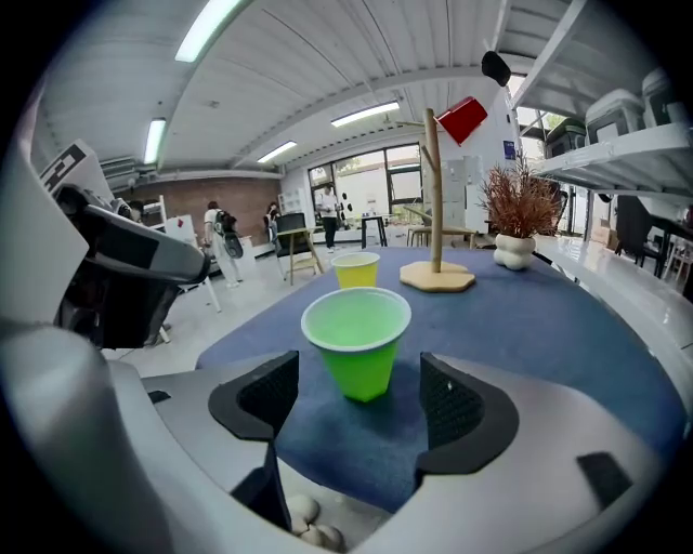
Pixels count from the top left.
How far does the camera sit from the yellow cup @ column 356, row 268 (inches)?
8.5 in.

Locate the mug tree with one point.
column 435, row 195

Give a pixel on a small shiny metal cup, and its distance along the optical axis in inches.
Small shiny metal cup not visible.

